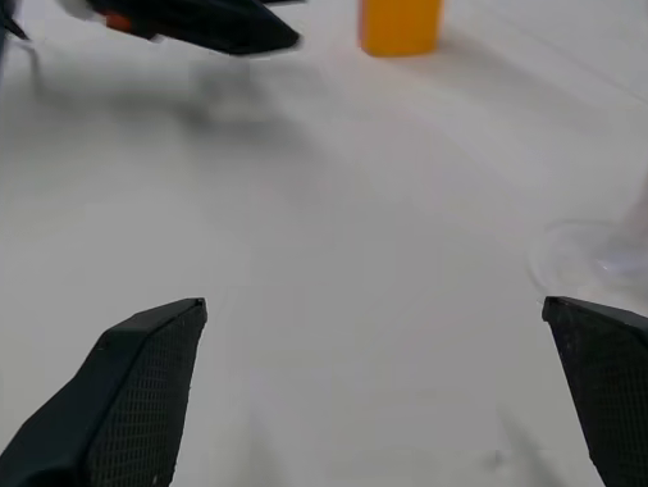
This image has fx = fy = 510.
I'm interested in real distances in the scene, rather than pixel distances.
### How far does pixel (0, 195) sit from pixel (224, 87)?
My estimate is 14.8 centimetres.

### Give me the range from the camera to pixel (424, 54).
Roughly 38.1 centimetres from the viewpoint.

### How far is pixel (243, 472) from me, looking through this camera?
13.8 centimetres or so.

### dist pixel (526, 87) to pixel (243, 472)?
roughly 31.2 centimetres

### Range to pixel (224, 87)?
Depth: 33.0 centimetres.

